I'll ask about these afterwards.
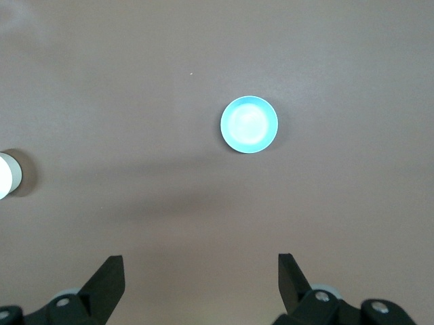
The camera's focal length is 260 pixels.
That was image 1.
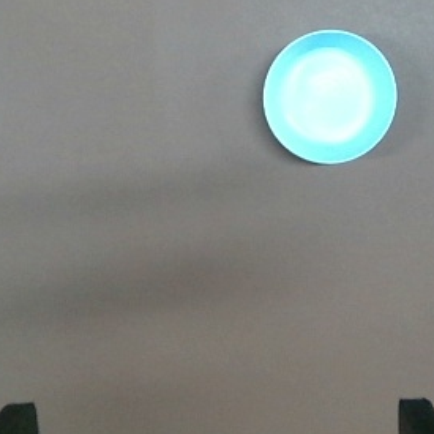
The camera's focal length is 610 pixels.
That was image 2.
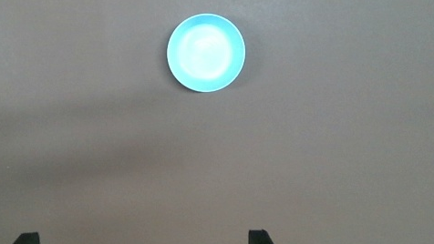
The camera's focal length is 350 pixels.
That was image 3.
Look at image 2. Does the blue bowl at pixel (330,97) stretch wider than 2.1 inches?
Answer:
yes
